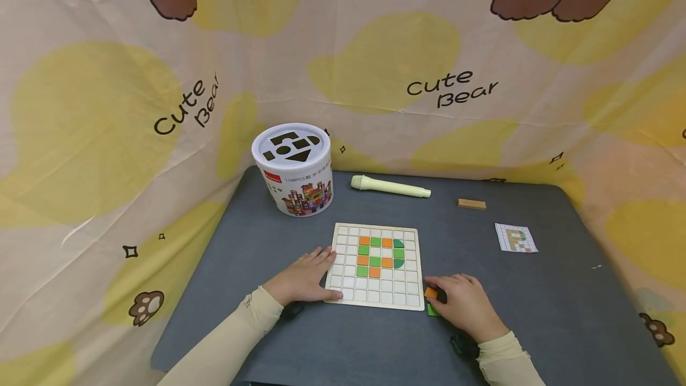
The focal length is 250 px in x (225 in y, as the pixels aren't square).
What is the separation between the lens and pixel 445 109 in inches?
22.99

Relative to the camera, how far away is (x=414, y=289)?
58.1 cm

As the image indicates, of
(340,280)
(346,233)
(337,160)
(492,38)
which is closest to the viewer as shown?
(492,38)

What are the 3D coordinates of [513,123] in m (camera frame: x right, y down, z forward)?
(0.392, -0.181, 0.596)

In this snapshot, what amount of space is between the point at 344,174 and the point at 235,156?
324mm

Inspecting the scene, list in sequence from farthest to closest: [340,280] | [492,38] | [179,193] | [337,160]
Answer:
[337,160]
[340,280]
[179,193]
[492,38]

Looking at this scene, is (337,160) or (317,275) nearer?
(317,275)

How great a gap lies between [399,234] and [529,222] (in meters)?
0.370

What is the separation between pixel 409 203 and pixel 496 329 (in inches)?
15.31

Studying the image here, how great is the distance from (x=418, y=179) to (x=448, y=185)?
9.6 cm

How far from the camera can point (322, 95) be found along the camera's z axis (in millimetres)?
605

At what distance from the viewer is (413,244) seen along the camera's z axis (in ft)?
2.147

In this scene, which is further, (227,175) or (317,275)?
(227,175)

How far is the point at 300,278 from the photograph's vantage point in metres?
0.515

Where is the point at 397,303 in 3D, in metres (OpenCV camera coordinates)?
(0.113, 0.275, 0.565)

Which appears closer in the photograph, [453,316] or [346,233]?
[453,316]

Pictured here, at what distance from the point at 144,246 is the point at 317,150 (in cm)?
40.3

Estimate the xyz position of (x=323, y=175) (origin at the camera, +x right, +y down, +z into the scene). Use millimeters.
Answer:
(-57, -47, 617)

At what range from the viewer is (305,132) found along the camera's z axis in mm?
636

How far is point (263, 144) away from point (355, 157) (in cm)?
26.6

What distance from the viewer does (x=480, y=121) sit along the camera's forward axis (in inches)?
23.65

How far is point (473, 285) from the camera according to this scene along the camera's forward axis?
0.519 metres

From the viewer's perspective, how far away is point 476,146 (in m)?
0.657
